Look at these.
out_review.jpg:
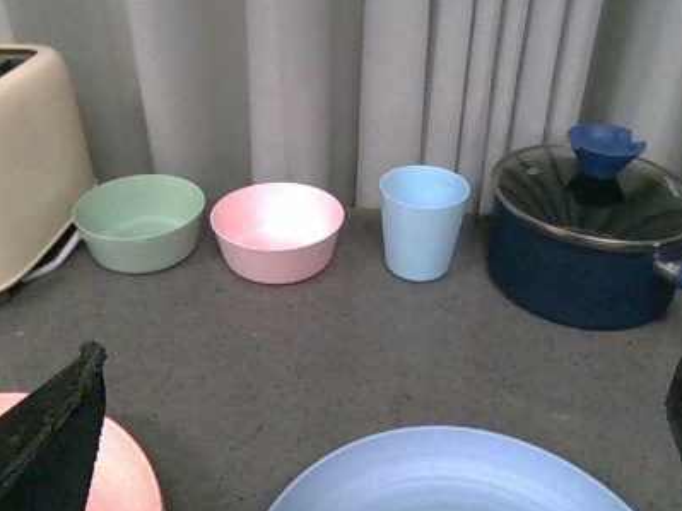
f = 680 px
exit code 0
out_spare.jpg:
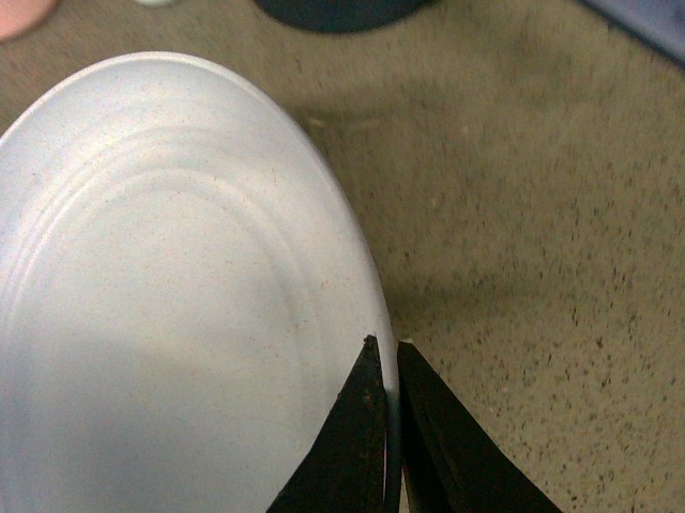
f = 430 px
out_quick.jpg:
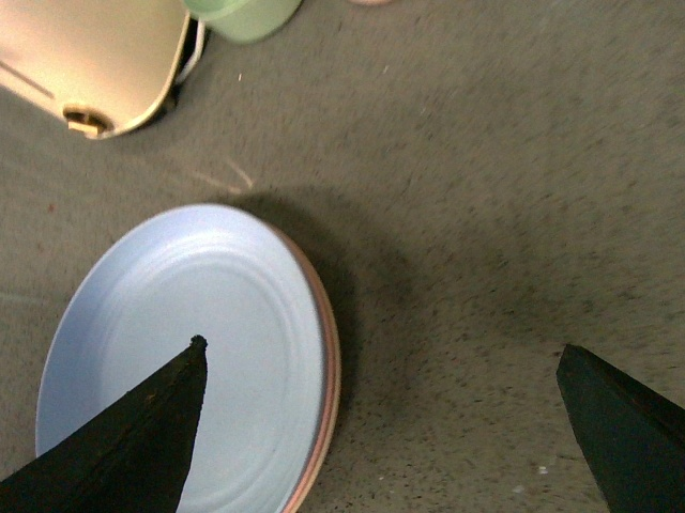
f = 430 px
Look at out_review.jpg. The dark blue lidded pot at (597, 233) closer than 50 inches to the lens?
yes
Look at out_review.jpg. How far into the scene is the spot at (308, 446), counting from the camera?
Its depth is about 17 inches.
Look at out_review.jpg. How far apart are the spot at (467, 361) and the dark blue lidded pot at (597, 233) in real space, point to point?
Around 5 inches.
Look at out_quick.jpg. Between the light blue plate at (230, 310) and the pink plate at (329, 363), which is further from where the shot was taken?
The light blue plate.
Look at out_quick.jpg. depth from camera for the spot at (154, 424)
That's 3 inches.
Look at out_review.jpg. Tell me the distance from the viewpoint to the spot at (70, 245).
24 inches or so.
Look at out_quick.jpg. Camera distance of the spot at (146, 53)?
I'd say 14 inches.
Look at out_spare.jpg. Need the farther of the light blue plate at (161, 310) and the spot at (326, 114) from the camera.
The spot at (326, 114) is farther.
